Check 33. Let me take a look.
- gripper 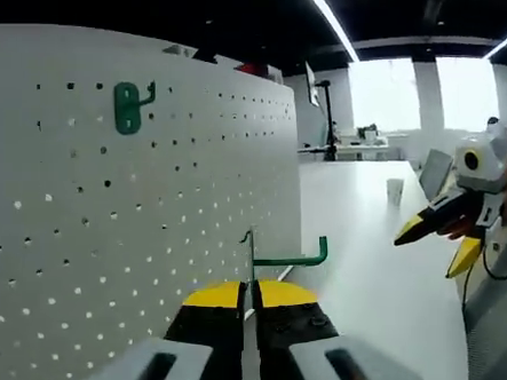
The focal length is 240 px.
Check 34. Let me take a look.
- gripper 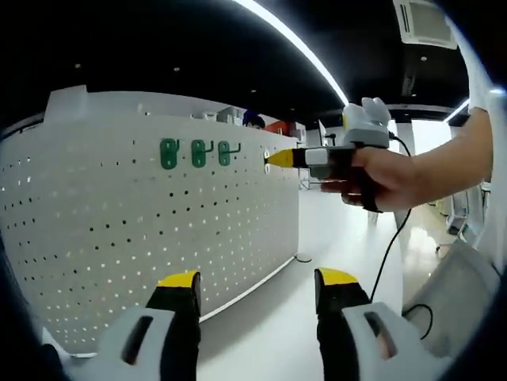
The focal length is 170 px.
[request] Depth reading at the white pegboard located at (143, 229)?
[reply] ~19 centimetres.
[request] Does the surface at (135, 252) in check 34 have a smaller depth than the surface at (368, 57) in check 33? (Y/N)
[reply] Y.
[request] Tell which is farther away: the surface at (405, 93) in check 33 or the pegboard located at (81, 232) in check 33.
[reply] The surface at (405, 93) in check 33.
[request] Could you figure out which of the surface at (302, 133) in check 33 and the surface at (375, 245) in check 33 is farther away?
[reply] The surface at (302, 133) in check 33.
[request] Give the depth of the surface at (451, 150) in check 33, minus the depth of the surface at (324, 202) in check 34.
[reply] 276 centimetres.
